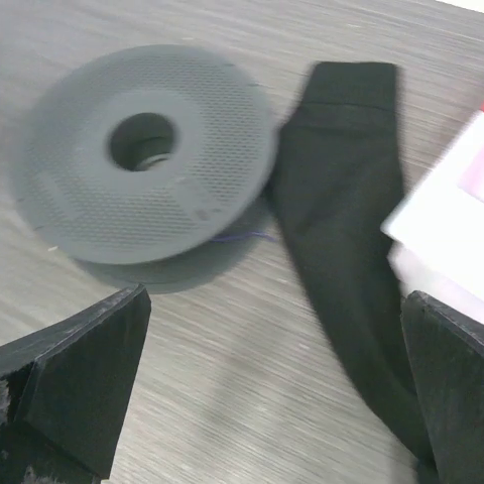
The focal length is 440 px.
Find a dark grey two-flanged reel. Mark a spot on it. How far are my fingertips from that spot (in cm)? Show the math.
Where the fingertips would meet: pixel (273, 300), depth ~ 14.9 cm
Dark grey two-flanged reel: pixel (137, 160), depth ~ 36.5 cm
Ahead = object depth - fingertip depth = 36.5 - 14.9 = 21.6 cm
Right of the fingertips ~ -11.8 cm
Down from the fingertips ~ -9.1 cm
Total distance = sqrt(ahead**2 + right**2 + down**2) = sqrt(21.6**2 + (-11.8)**2 + (-9.1)**2) = 26.2 cm
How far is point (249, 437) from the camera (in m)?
0.299
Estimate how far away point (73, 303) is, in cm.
34.5
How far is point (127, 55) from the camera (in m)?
0.359
